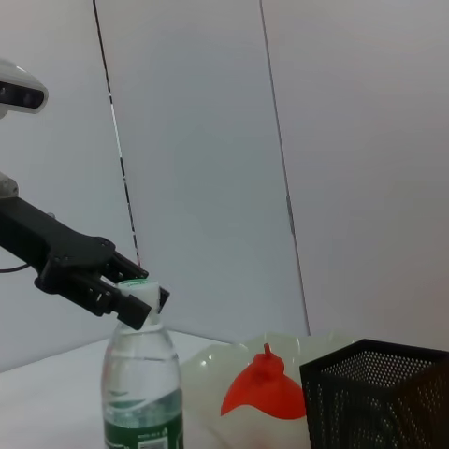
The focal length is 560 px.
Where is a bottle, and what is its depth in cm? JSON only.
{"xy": [141, 392], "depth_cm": 40.9}
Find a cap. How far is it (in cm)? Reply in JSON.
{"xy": [143, 289], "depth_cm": 42.6}
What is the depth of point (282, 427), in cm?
45.7
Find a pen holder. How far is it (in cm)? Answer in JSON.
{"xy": [376, 395], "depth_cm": 33.7}
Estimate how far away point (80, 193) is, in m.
0.983
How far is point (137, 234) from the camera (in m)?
1.032
